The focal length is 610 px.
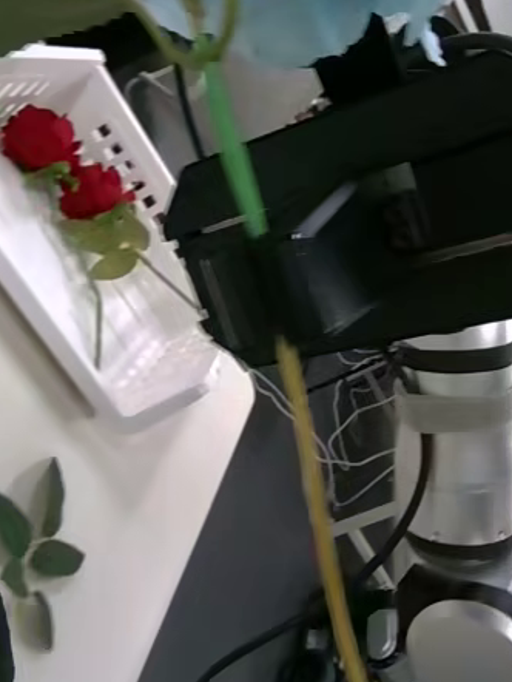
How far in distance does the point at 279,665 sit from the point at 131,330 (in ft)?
5.93

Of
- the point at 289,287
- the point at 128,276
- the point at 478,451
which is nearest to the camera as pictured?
the point at 289,287

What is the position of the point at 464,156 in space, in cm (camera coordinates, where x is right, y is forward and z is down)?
(5.3, 14.8, -4.7)

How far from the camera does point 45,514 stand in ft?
1.67

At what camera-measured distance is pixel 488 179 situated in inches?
5.81

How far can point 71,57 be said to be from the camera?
2.087ft

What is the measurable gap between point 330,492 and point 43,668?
2.71 m

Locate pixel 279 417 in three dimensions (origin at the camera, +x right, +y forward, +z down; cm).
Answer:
(12.0, 302.2, 37.5)

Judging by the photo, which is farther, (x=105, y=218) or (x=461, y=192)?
(x=105, y=218)

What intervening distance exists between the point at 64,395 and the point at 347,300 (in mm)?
498

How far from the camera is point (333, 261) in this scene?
5.58 inches

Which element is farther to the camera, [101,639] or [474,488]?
[101,639]

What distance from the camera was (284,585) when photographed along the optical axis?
238.9 centimetres

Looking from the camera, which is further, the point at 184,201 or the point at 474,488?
the point at 474,488

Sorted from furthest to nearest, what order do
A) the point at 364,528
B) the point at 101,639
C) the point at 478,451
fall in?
the point at 364,528, the point at 101,639, the point at 478,451

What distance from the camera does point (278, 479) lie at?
8.928 feet

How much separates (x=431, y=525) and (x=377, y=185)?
239mm

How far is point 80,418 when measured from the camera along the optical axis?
60.3 cm

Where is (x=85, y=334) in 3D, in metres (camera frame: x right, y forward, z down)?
(-0.178, 0.644, -0.008)

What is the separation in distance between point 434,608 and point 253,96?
6.385 ft

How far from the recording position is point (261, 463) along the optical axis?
2.66 meters

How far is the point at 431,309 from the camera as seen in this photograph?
0.525 ft

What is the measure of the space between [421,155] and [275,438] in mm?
2782
